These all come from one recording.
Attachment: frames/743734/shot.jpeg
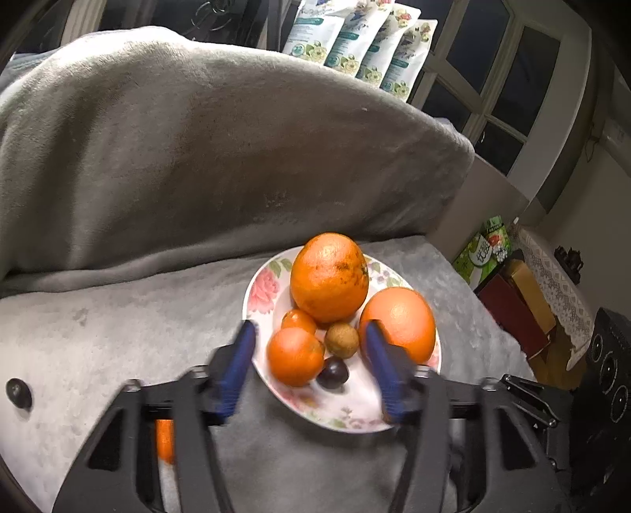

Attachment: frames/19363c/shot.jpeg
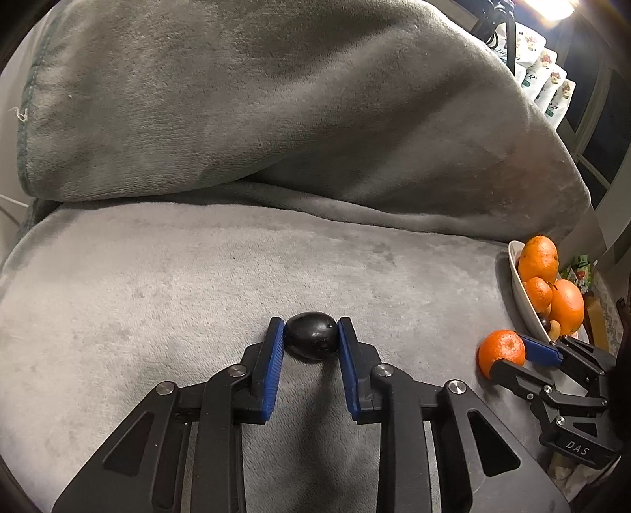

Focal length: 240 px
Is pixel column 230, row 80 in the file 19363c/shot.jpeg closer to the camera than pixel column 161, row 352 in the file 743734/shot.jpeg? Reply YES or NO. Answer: YES
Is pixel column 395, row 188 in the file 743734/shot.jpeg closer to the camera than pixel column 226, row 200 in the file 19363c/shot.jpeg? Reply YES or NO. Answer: NO
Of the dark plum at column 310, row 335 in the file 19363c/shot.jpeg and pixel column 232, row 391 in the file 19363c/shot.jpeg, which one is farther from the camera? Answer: the dark plum at column 310, row 335 in the file 19363c/shot.jpeg
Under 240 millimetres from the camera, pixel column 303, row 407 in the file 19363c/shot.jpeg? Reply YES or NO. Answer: YES
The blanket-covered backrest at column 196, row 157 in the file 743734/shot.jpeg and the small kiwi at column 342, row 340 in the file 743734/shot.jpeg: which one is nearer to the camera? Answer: the blanket-covered backrest
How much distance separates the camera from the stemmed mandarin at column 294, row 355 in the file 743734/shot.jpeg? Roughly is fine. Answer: 129 millimetres
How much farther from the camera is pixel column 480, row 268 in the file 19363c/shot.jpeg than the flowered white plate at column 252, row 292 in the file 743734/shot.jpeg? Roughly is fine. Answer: 36 millimetres
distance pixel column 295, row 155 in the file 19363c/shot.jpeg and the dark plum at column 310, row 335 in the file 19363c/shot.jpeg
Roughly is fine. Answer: 122 millimetres
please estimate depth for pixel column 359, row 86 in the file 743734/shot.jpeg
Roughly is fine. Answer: 169 millimetres
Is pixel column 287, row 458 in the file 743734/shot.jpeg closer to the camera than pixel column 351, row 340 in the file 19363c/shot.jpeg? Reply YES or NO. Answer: NO
